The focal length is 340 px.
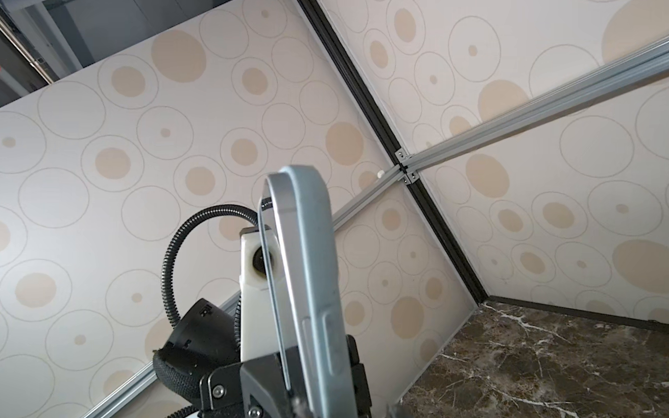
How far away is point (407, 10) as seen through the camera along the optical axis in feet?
2.194

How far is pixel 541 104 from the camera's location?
522 mm

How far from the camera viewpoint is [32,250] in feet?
2.100

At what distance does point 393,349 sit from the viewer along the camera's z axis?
874mm

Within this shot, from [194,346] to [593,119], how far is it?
0.602 meters

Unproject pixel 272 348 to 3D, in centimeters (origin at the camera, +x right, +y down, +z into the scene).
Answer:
(-4.0, 8.5, 22.1)

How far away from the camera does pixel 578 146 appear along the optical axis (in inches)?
21.48

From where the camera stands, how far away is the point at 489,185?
0.740 metres

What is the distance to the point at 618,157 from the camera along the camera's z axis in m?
0.506

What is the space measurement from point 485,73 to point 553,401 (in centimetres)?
55.0

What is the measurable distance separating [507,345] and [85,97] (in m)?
0.987

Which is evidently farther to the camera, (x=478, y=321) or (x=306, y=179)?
(x=478, y=321)

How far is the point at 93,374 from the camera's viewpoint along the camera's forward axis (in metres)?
0.651

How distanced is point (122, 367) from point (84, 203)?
0.990 feet

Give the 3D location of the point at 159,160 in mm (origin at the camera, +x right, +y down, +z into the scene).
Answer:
(-357, -91, 728)

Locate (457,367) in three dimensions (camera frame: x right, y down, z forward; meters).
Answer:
(0.291, 0.347, 0.770)

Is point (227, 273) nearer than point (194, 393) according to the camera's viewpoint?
No

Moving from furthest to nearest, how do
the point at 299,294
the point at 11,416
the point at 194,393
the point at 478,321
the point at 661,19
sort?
the point at 478,321 > the point at 11,416 > the point at 661,19 > the point at 194,393 > the point at 299,294

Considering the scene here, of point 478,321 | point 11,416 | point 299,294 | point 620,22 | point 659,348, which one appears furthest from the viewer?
point 478,321

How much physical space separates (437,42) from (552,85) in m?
0.222

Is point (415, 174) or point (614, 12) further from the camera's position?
point (415, 174)

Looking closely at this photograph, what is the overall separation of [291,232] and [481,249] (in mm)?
873

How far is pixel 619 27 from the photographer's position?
0.427m
